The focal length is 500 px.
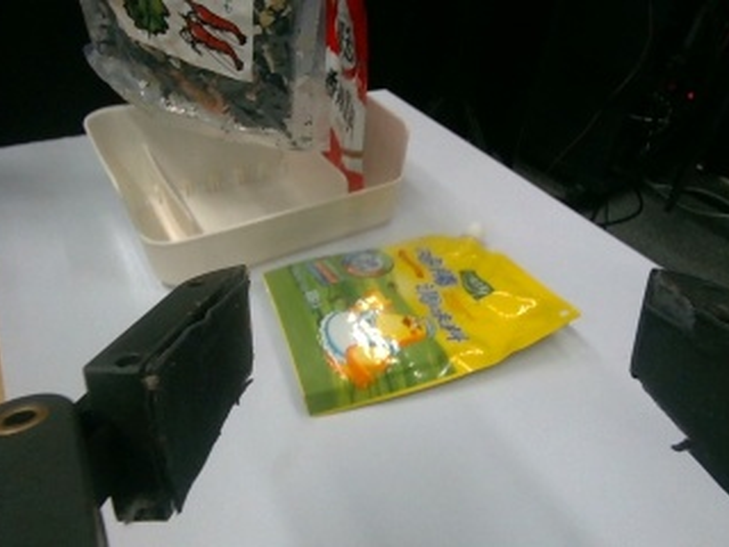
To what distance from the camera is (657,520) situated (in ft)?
0.87

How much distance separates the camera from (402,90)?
1634 millimetres

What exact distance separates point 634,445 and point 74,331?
1.241 feet

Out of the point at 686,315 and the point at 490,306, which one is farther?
the point at 490,306

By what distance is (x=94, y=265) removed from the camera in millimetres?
402

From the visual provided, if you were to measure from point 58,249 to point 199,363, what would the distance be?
40.8 centimetres

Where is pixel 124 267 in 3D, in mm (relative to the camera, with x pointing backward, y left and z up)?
(-401, 189, 5)

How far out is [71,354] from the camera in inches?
13.22

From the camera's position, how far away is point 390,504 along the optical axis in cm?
26.8

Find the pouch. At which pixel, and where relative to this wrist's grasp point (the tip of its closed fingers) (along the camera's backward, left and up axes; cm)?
[413,313], offset (-23.9, -2.0, -2.2)

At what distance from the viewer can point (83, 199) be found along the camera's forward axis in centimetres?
46.8

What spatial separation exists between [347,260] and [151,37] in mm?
195

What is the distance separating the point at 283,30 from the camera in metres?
0.27

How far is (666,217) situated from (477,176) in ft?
4.87

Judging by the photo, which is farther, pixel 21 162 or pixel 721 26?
pixel 721 26

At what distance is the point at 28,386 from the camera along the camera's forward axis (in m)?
0.32

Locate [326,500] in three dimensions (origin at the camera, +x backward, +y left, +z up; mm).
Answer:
(-269, 20, -123)

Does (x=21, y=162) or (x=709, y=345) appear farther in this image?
(x=21, y=162)
